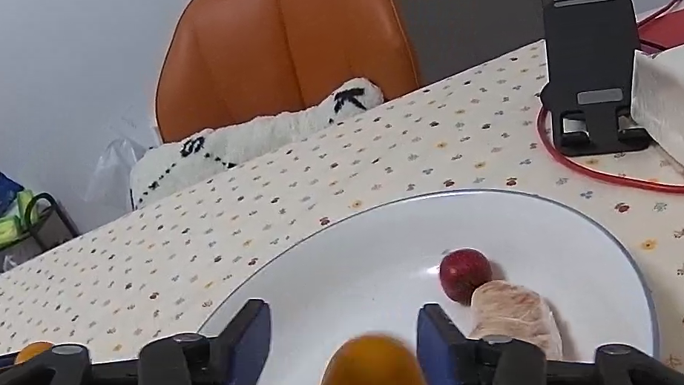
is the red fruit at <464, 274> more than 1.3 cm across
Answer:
yes
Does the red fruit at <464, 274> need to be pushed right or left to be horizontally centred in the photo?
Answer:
left
